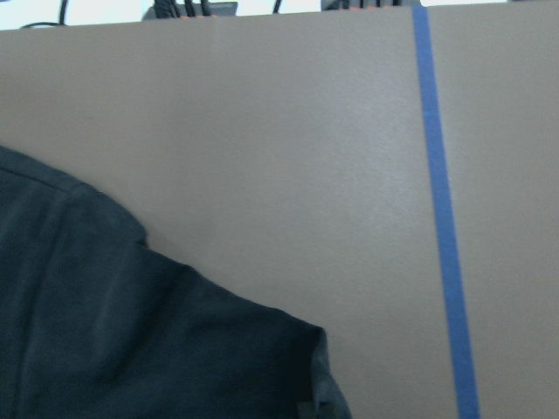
| depth reading for pixel (x=503, y=239) | 0.212 meters |
| pixel (x=247, y=47) depth from viewpoint | 0.271 meters |
| pixel (x=486, y=35) z distance from camera | 0.259 meters |
